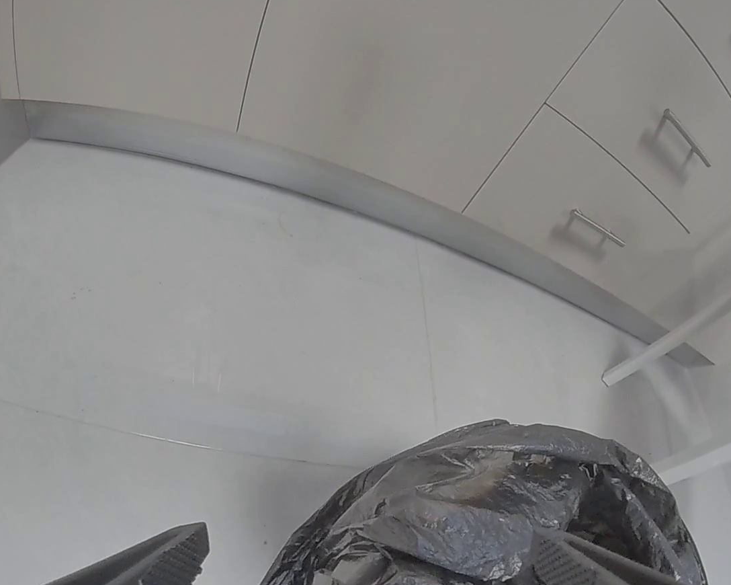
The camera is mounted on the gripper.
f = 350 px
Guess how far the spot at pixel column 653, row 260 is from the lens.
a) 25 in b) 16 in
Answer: a) 25 in
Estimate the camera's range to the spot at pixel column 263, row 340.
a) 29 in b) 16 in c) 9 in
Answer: b) 16 in
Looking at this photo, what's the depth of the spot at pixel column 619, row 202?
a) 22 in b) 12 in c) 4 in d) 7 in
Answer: a) 22 in
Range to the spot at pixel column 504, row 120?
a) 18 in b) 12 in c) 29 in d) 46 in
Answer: a) 18 in
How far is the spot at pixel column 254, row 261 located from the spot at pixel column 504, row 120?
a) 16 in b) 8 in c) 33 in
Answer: a) 16 in
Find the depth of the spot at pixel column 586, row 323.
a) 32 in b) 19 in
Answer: a) 32 in
